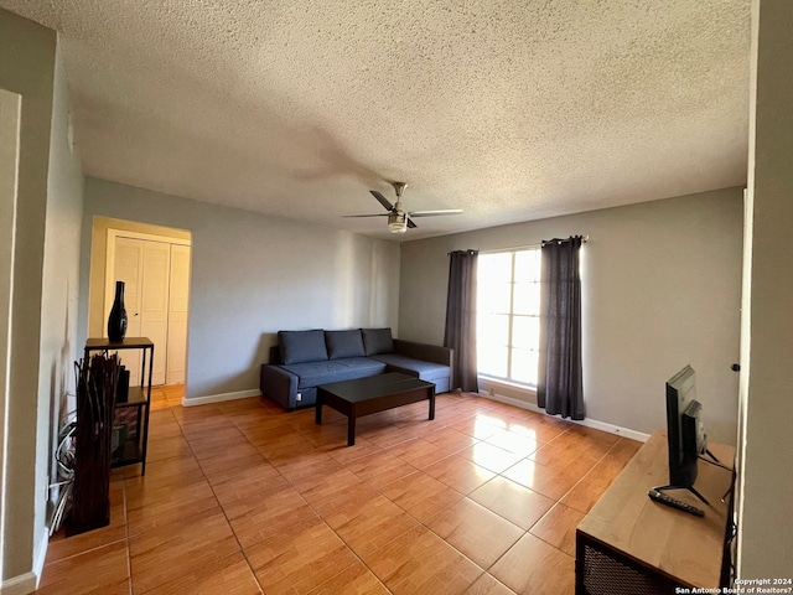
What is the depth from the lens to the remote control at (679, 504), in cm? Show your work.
Opposite edges: (648, 491), (704, 512)
Physical span across the view: about 25.1 cm
Apparent span = sqrt((704 - 648)^2 + (512 - 491)^2) = 60 px
Focal length: about 310 px
Distance from the camera = focal length * physical span / apparent span = 310 * 25.1 / 60 = 129.7 cm
